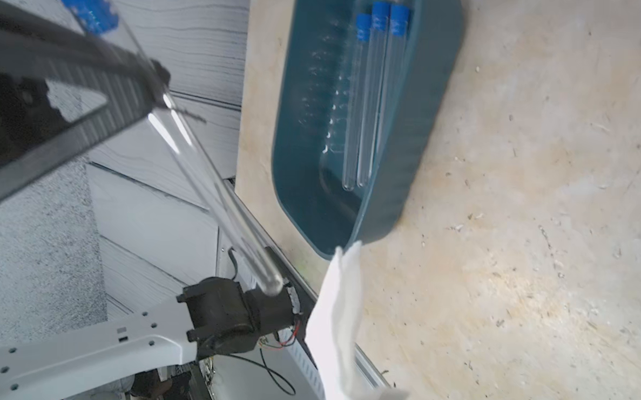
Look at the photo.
Would you say the spot at pixel (238,331) is behind the spot at pixel (63,281), depth-wise, from the camera's view?
No.

Can you measure the spot at pixel (2,241) to the spot at pixel (539,234)? Reply in plain English.
Taking depth into account, the spot at pixel (2,241) and the spot at pixel (539,234) are 27.7 inches apart.

Does the camera see the spot at pixel (255,295) at a greater distance than the spot at pixel (433,95)?
Yes.

